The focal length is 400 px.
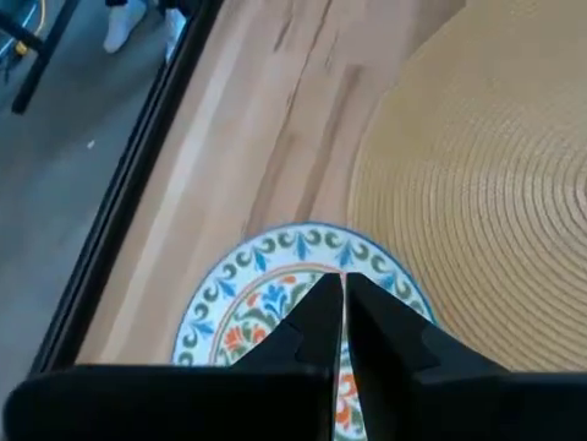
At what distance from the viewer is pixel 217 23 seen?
44.7 cm

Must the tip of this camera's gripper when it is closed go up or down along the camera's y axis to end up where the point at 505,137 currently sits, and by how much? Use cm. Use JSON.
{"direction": "up", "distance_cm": 7.5}

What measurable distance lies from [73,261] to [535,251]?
1.706 m

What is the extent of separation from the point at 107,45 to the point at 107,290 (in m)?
1.877

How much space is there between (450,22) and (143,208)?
0.326 meters

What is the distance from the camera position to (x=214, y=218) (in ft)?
1.179

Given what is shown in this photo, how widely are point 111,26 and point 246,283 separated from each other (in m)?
1.980

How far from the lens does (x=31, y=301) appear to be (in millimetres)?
1646

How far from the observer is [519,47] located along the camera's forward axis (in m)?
0.275

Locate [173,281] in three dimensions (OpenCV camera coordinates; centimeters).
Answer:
(-10.8, 5.5, 35.9)

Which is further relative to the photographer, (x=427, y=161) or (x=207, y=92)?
(x=207, y=92)

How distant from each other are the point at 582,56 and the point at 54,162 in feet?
6.850

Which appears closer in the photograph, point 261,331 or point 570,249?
point 570,249

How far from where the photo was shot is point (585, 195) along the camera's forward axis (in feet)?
0.740

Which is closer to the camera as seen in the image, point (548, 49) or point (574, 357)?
point (574, 357)

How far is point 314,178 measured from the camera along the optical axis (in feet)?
1.061

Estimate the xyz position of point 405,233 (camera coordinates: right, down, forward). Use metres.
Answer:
(0.077, 0.009, 0.271)

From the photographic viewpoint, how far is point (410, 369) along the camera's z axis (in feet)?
0.195

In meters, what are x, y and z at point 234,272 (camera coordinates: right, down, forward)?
(-0.047, 0.042, 0.318)

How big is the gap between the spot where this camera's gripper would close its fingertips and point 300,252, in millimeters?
187

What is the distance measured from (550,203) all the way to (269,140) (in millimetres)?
226

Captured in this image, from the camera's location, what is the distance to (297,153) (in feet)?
1.114

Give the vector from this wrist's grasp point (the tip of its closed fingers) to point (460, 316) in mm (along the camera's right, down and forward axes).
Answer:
(88, 38, 128)

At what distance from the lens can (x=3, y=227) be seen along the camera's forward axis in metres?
1.916

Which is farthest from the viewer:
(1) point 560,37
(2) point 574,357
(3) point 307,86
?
(3) point 307,86

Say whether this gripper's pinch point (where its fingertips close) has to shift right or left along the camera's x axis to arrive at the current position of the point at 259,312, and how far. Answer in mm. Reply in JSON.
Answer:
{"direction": "left", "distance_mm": 40}

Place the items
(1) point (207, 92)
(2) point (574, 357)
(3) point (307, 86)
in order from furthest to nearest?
(1) point (207, 92) > (3) point (307, 86) > (2) point (574, 357)
